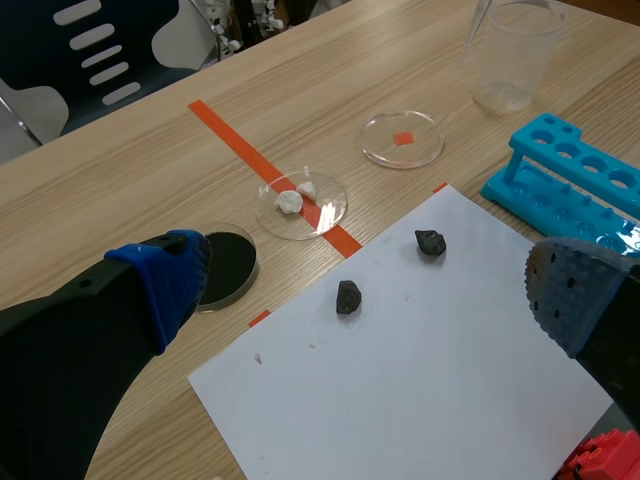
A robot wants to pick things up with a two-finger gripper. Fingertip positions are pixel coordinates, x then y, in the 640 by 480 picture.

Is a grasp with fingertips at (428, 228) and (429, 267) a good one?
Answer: Yes

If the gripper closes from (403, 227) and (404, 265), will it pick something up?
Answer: No

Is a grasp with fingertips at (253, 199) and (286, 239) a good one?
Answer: No

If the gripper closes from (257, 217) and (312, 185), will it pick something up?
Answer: No

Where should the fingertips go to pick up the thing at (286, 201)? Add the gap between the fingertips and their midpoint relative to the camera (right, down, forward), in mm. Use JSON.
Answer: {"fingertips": [[280, 189], [299, 226]], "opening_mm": 54, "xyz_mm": [-34, -40, 393]}

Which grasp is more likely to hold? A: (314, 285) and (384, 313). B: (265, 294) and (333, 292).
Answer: A

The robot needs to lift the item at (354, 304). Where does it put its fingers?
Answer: [[324, 299], [372, 301]]

